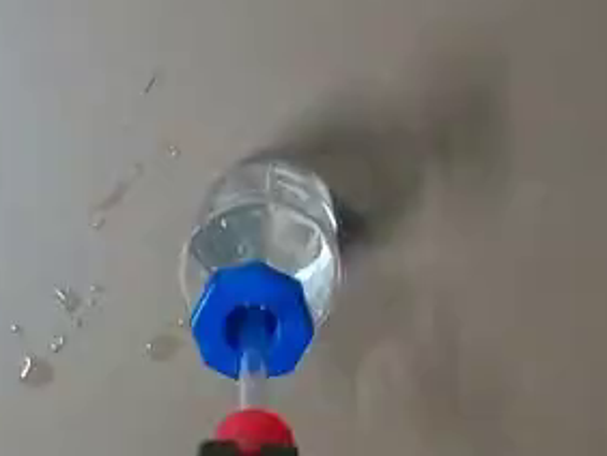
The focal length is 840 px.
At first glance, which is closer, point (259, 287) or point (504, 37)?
point (259, 287)

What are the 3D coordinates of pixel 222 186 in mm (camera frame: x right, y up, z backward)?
(-32, 17, -327)

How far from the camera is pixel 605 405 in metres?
0.38

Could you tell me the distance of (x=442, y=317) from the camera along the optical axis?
36.1 centimetres

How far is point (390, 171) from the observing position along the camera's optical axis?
0.34 m

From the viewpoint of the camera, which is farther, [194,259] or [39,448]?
[39,448]

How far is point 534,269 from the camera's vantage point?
35.5 cm

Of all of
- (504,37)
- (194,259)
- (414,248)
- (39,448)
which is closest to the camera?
(194,259)

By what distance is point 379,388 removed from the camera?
37.2 centimetres

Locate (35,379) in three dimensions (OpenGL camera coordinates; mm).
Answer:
(-118, -66, -368)

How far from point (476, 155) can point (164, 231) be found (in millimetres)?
132

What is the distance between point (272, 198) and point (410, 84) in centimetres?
7.8

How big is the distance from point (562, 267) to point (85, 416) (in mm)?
219

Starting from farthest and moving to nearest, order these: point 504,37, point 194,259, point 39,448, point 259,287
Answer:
point 39,448 > point 504,37 > point 194,259 > point 259,287

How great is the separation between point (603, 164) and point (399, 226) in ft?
0.29

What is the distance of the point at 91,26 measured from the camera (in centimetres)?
31.9

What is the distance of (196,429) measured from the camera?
37.7 cm

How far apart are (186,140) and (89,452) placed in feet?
0.50

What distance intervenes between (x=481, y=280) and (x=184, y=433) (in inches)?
5.83

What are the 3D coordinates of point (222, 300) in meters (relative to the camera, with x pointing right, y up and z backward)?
(-0.023, -0.020, -0.240)

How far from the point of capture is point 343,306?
359mm

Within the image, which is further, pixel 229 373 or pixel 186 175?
pixel 186 175

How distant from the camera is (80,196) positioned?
34.1 cm
